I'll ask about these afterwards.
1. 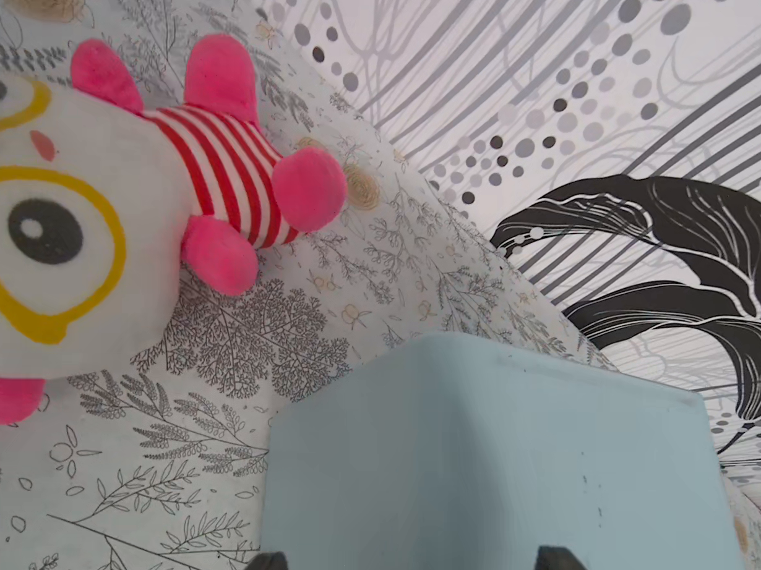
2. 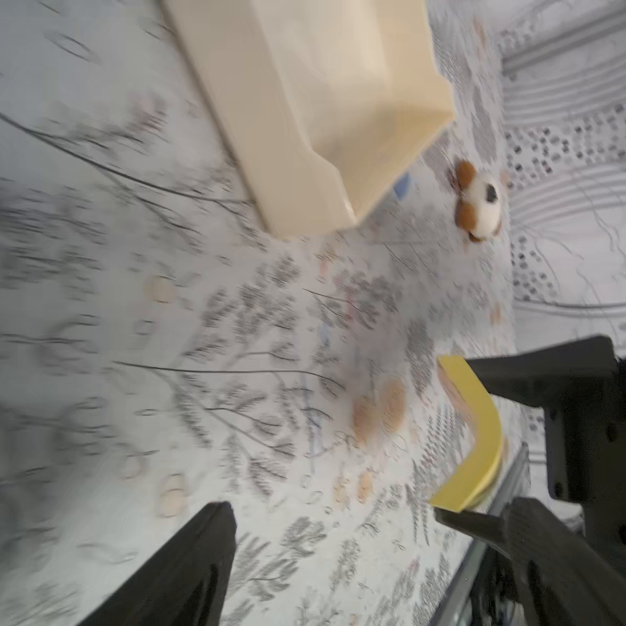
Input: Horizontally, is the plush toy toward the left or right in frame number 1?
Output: left
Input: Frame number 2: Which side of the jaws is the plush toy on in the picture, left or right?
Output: right
